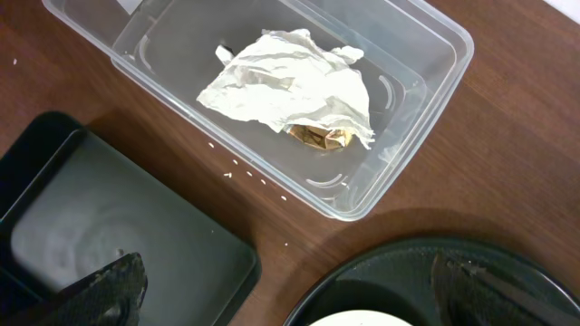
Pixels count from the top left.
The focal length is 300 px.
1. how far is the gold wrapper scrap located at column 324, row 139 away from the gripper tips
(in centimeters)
Approximately 22 centimetres.
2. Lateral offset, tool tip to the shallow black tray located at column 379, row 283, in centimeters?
About 9 centimetres right.
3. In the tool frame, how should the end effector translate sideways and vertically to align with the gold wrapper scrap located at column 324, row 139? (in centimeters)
Move 3 centimetres right and 4 centimetres down.
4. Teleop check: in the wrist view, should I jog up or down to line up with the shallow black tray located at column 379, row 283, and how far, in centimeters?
A correction of 18 centimetres down.
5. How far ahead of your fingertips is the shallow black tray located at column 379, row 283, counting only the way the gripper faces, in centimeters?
Around 15 centimetres forward.
